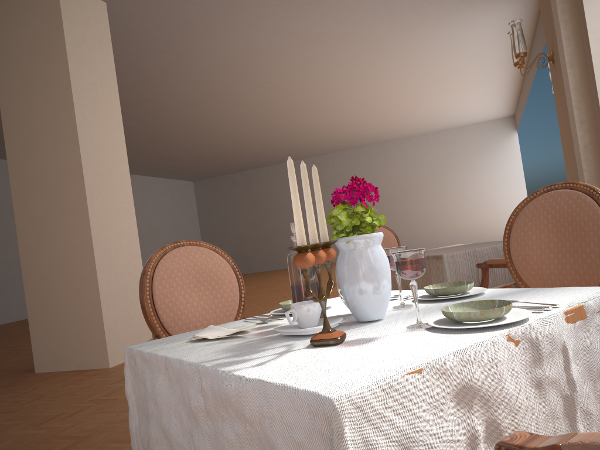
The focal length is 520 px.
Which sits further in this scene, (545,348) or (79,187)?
(79,187)

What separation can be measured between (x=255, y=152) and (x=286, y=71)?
7.51 m

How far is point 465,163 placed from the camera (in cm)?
1751

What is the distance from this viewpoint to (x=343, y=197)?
1.05 meters

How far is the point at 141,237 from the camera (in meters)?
17.5

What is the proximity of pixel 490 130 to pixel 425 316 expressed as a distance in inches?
694

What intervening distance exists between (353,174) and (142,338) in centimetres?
1448

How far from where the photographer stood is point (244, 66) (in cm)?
889

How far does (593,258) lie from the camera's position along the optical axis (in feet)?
5.08

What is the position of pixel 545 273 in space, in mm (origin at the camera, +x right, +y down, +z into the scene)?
(790, 135, 1674)

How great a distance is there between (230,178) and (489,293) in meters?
19.8

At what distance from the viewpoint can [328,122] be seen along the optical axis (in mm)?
14017

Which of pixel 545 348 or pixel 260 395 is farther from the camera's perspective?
pixel 545 348

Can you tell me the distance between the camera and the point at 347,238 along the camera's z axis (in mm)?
1033

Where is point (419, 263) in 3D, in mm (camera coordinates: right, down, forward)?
(204, 55, 889)

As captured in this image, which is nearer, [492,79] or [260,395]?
[260,395]

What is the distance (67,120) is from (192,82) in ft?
15.9

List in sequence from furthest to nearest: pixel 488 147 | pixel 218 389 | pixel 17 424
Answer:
pixel 488 147 → pixel 17 424 → pixel 218 389

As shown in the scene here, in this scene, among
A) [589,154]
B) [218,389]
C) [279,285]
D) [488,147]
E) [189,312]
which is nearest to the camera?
[218,389]

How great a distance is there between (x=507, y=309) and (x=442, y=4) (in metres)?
7.73

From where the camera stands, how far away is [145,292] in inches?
67.9

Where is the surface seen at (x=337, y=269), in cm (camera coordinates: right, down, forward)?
(8, 8, 107)

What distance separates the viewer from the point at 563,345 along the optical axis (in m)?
0.87
